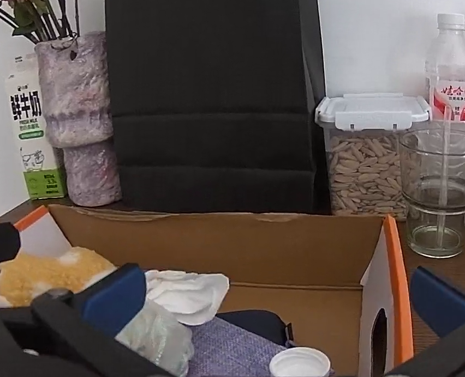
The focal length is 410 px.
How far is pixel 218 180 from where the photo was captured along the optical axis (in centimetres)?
47.3

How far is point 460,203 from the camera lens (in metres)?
0.320

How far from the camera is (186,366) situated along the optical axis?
21.0cm

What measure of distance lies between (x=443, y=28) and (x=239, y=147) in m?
0.272

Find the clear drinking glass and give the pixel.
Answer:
[442,187]

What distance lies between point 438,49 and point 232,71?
0.771 feet

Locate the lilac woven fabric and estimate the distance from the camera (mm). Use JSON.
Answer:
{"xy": [235, 355], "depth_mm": 223}

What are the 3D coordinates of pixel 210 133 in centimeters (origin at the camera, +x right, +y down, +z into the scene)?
(-2.5, -6.2, 45.8)

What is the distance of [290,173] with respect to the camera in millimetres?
436

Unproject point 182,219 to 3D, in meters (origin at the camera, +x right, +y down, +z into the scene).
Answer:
(-0.042, 0.026, 0.342)

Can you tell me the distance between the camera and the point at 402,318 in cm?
18.4

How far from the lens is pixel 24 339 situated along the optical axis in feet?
0.258

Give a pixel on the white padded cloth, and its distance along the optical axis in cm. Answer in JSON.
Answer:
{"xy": [184, 291], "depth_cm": 22.9}

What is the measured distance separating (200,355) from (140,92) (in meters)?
0.340

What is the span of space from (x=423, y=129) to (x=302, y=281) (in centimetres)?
19.7

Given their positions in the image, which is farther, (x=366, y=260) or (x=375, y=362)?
(x=366, y=260)

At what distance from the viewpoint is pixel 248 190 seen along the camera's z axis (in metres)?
0.463

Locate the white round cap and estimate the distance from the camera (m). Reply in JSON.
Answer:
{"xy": [298, 364], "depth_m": 0.193}

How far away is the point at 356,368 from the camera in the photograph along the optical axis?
0.244 m

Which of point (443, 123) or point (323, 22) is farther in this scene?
point (323, 22)

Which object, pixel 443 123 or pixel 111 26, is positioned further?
pixel 111 26
